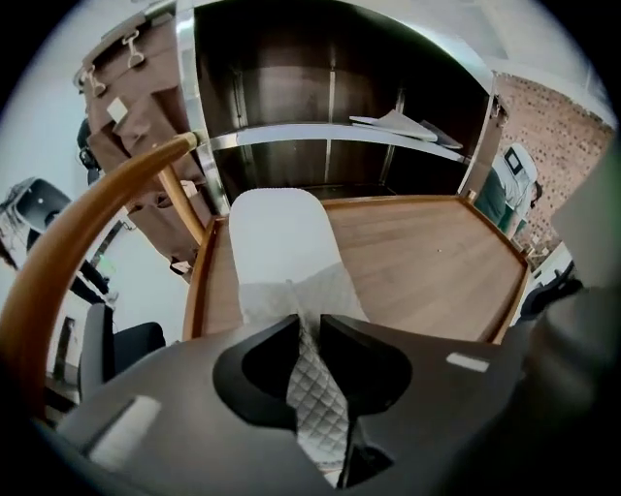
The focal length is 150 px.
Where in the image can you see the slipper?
(281, 241)

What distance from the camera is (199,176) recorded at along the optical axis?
204 mm

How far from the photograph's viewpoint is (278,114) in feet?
1.492
